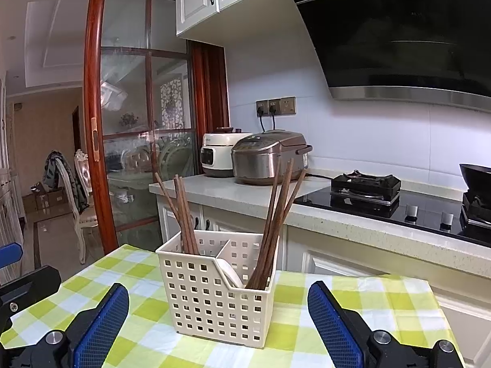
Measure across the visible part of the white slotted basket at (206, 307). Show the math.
True size ≈ 16.0 cm
Opposite edges: (210, 339), (218, 231)
Apparent size = √((218 − 210)² + (339 − 231)²) = 108 px
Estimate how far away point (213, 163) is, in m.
1.203
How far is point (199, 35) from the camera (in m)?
1.118
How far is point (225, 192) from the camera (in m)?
0.909
